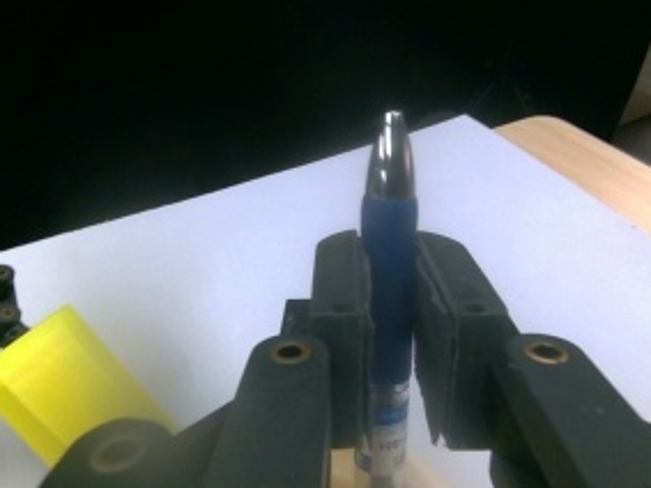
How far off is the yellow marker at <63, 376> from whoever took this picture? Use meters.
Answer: 0.106 meters.
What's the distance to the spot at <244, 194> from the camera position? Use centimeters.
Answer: 41.4 centimeters.
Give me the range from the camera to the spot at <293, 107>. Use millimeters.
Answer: 829 millimeters.
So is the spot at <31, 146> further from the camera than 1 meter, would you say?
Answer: Nope.
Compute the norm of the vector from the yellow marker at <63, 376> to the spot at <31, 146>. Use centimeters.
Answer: 69.9 centimeters.
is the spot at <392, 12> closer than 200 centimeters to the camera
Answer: Yep.
